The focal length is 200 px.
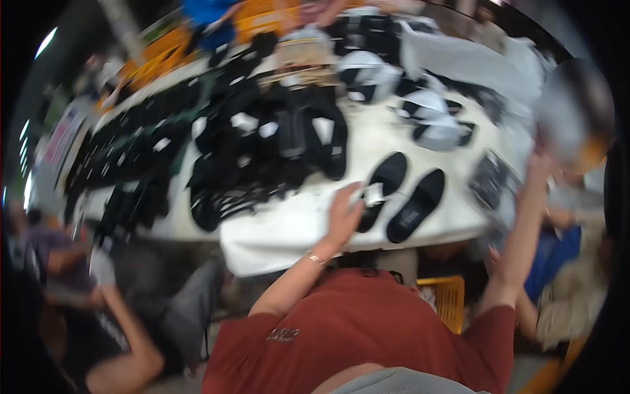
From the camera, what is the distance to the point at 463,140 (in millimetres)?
546

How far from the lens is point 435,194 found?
0.506m

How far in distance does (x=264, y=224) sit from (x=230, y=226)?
102mm

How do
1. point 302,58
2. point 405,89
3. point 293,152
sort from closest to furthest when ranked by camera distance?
point 293,152 < point 405,89 < point 302,58

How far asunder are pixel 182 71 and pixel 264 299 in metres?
1.735

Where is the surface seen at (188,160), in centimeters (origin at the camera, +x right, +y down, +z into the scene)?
(-47.6, -12.7, 66.0)

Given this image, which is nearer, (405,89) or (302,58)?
(405,89)

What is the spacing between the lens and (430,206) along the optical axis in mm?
501

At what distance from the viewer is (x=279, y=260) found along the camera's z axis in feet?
1.718

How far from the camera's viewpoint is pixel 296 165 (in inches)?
21.19

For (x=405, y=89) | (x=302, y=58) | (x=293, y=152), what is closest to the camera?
(x=293, y=152)

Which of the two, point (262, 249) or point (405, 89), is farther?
point (405, 89)

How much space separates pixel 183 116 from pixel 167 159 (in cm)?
29.5

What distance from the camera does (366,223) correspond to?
0.506 m

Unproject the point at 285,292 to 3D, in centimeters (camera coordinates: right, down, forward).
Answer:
(-5.9, 21.0, 39.1)

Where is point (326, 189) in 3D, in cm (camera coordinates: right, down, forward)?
(4.0, -1.3, 58.1)

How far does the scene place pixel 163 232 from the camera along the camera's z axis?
0.631 meters

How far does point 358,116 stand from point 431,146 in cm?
27.0

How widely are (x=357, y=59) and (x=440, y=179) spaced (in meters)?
0.516

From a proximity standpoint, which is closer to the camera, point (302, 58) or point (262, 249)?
point (262, 249)

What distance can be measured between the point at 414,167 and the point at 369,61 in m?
0.420

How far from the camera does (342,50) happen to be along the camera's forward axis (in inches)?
34.22

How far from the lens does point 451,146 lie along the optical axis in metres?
0.557
